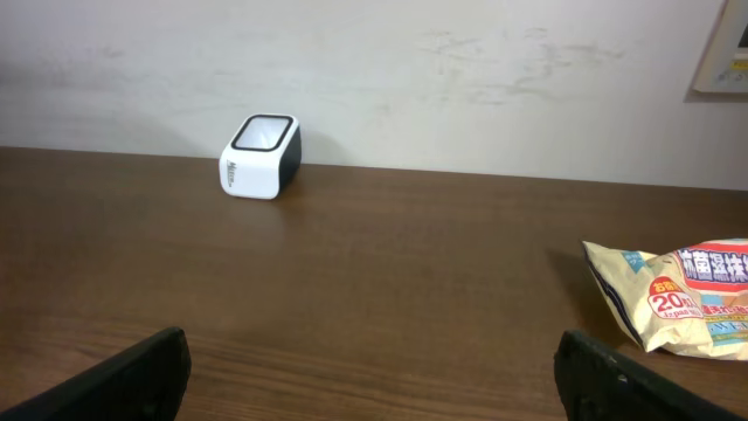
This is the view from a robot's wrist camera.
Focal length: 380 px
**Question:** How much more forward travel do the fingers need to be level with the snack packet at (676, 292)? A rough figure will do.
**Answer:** 17 centimetres

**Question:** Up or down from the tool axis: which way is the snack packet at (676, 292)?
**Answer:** down

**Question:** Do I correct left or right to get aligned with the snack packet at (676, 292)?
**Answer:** right

